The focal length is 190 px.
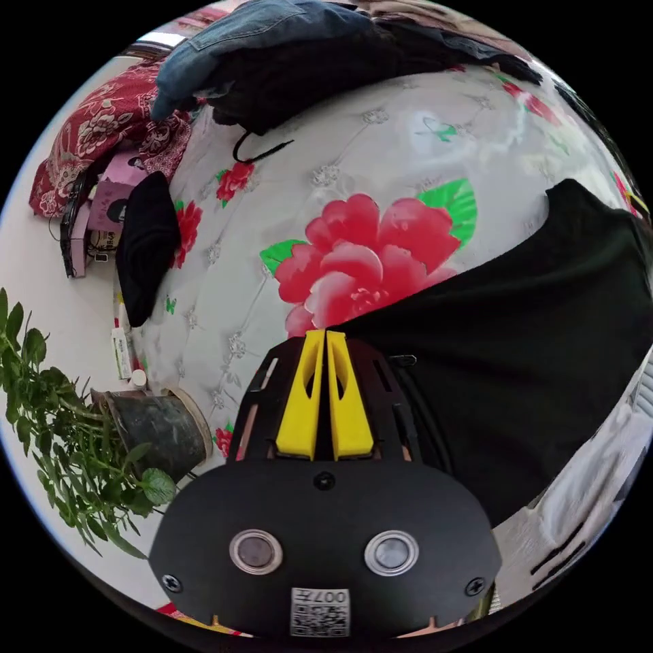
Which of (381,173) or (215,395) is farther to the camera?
(215,395)

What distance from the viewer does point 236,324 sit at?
8.50 inches

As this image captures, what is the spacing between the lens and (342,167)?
0.15m

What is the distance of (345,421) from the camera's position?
0.07m

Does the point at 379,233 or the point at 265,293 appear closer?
the point at 379,233

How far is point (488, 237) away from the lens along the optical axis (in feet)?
0.39

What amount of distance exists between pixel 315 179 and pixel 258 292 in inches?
5.41

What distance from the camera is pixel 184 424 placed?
234 mm

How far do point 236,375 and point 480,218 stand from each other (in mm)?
316

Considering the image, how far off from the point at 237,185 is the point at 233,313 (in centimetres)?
18.0

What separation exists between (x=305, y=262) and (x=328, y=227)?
0.132 ft

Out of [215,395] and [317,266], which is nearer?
[317,266]

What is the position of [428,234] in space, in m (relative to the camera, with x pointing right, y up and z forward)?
(0.084, 0.082, 0.137)

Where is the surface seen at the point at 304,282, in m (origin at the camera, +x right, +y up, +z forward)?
(-0.024, 0.047, 0.180)

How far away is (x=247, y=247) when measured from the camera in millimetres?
200

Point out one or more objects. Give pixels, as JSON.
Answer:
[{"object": "white flowered bed", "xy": [367, 156]}, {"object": "black long pants", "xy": [517, 340]}, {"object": "red patterned quilt", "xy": [95, 143]}, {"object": "potted plant", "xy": [149, 429]}]

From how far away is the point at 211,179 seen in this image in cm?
21.8

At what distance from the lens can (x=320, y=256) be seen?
0.17 m
